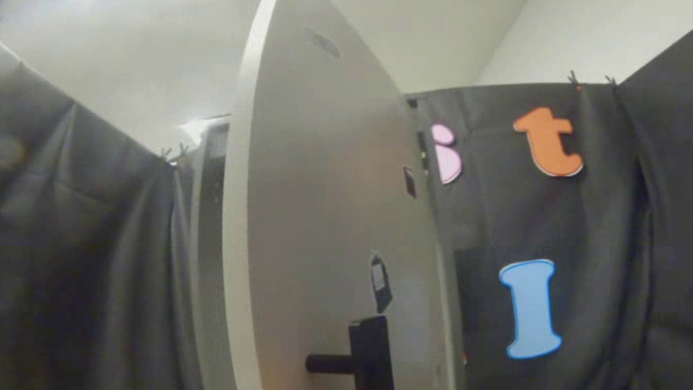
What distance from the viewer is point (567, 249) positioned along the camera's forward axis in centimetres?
74.9

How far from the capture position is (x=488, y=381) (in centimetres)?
70.4

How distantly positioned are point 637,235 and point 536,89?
61.6 centimetres

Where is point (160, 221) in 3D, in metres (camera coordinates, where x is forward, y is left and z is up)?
(1.144, 0.705, -0.075)

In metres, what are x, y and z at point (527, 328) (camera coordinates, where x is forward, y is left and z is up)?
(0.717, -0.473, -0.382)

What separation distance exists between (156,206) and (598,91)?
1.64 metres

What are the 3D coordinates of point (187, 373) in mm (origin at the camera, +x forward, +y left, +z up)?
(877, 555, -625)

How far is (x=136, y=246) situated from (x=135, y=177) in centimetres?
28.5

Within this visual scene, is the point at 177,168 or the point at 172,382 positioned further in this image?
the point at 177,168

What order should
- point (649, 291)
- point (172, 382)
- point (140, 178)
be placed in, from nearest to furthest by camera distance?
1. point (649, 291)
2. point (172, 382)
3. point (140, 178)

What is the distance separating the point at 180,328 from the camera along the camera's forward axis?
95.6 centimetres

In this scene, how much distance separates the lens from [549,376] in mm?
649

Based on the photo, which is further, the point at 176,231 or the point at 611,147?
the point at 176,231

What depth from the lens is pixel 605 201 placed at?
0.74m

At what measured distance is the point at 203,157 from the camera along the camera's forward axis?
1.796ft

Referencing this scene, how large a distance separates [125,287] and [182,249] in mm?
281

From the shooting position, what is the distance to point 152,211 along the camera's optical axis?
3.674 feet

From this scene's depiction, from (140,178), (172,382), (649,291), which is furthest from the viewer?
(140,178)

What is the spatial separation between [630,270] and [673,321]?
22.2 cm

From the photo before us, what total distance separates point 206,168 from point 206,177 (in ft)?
0.06

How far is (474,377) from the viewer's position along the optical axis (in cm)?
72.1

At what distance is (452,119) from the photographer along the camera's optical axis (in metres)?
0.99
